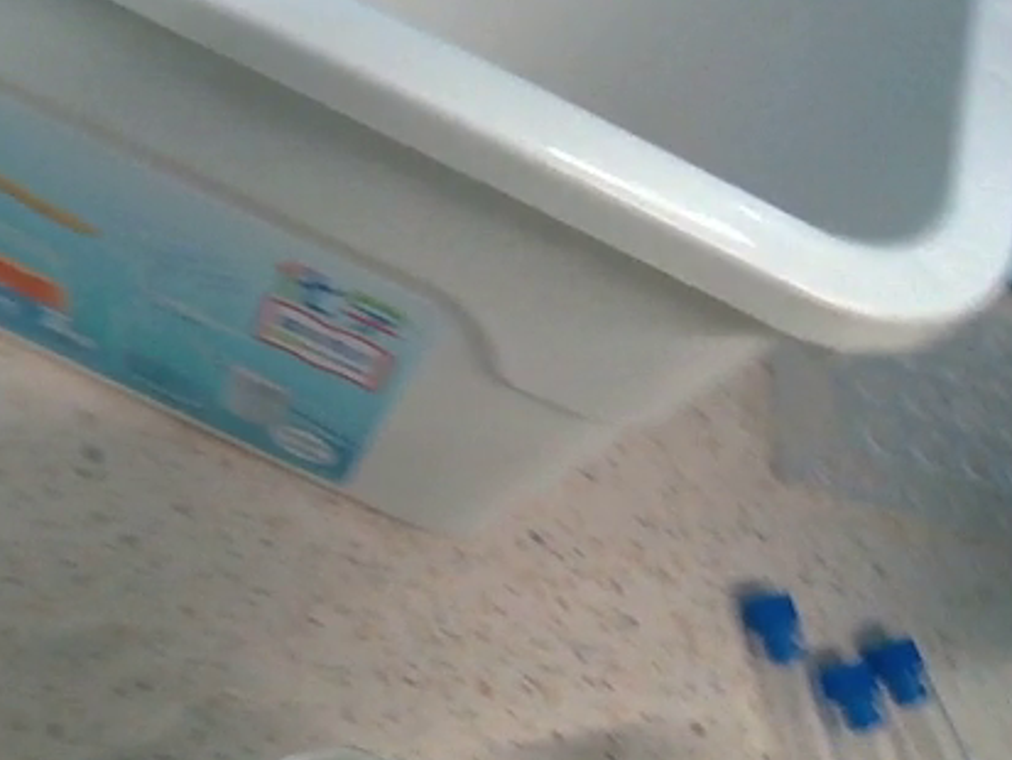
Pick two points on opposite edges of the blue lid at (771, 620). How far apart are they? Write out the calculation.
Physical size ≈ 2.1 cm
Edge pixels: (771, 592), (771, 660)
Size in the image = 660 - 592 = 68 px
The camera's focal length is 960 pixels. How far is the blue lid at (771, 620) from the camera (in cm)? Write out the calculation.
Depth = focal length · physical size / size in the image = 960 · 2.1 / 68 = 29.6 cm
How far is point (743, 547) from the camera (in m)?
0.32
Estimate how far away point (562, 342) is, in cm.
17.3
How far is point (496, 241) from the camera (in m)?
0.15
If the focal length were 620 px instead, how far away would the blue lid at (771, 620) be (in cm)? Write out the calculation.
Depth = focal length · physical size / size in the image = 620 · 2.1 / 68 = 19.1 cm
